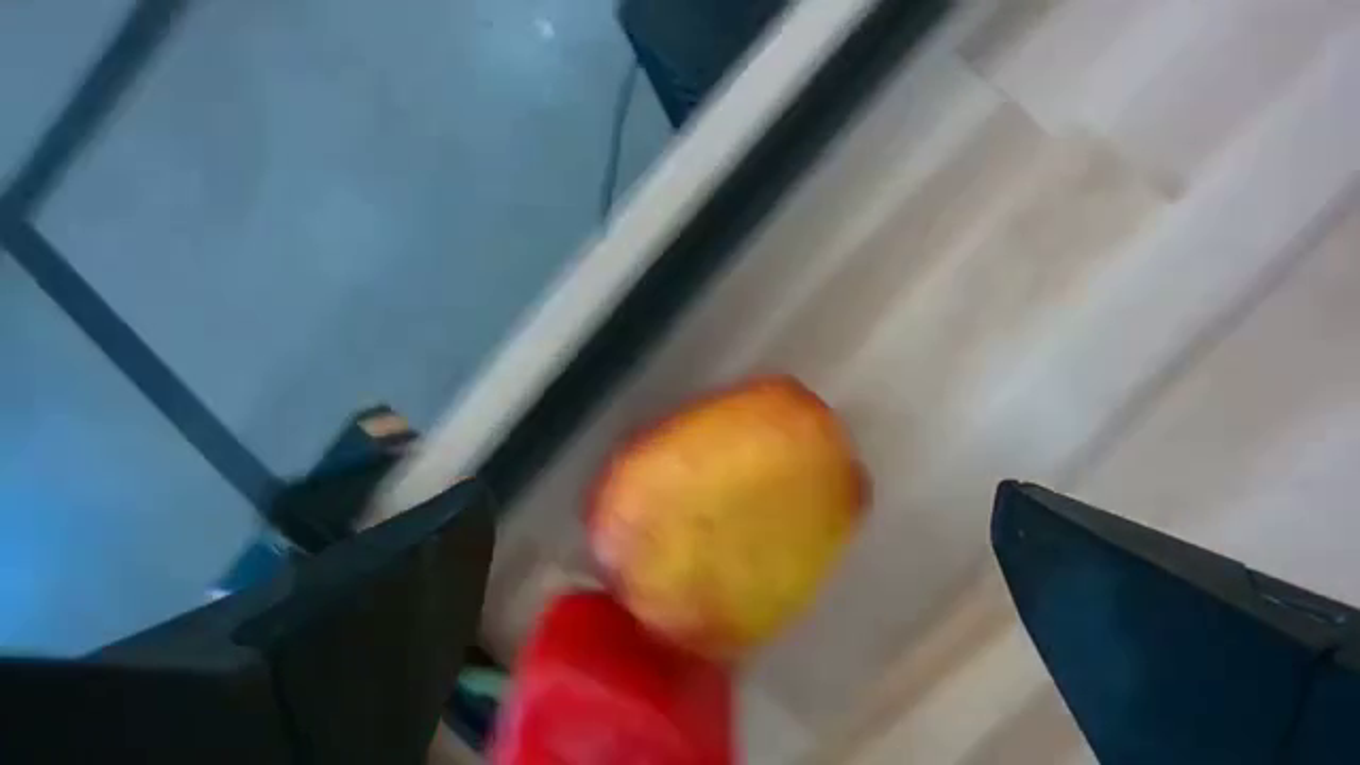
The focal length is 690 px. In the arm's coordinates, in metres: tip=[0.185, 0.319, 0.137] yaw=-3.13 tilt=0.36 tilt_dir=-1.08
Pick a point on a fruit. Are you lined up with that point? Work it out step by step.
Fruit: pixel (729, 496)
Spot straight below the gripper: (773, 454)
Offset right in the image: about -0.011 m
Offset up in the image: about -0.011 m
Image right, in the arm's axes = (cos(yaw), sin(yaw)) = (cos(-3.13), sin(-3.13)) = (-1.000, -0.012)
Image up, in the arm's axes = (-sin(yaw), cos(yaw)) = (0.012, -1.000)
Move = offset right * image right + offset up * image up = -0.011 * (-1.000, -0.012) + (-0.011) * (0.012, -1.000) = (0.011, 0.011) m
New position = tip + move = (0.185, 0.319) + (0.011, 0.011) = (0.196, 0.330) m
Distance to move = sqrt(0.011^2 + 0.011^2) = 0.016 m
Lined up (within 0.02 m)? 0.016 < 0.02, so yes
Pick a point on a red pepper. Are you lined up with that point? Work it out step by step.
Red pepper: pixel (621, 702)
Spot straight below the gripper: (773, 454)
Offset right in the image: about -0.044 m
Offset up in the image: about -0.072 m
Image right, in the arm's axes = (cos(yaw), sin(yaw)) = (cos(-3.13), sin(-3.13)) = (-1.000, -0.012)
Image up, in the arm's axes = (-sin(yaw), cos(yaw)) = (0.012, -1.000)
Move = offset right * image right + offset up * image up = -0.044 * (-1.000, -0.012) + (-0.072) * (0.012, -1.000) = (0.043, 0.073) m
New position = tip + move = (0.185, 0.319) + (0.043, 0.073) = (0.228, 0.392) m
Distance to move = sqrt(0.043^2 + 0.073^2) = 0.085 m
Lined up (within 0.02 m)? 0.085 >= 0.02, so no
